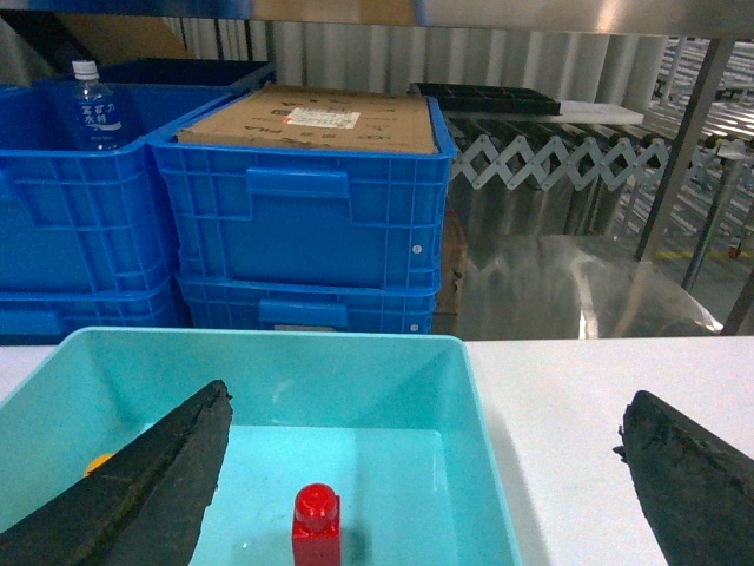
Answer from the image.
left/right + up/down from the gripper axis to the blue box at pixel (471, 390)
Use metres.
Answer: right by 0.050, down by 0.154
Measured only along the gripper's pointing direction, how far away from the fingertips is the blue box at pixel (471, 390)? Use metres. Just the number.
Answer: 0.177
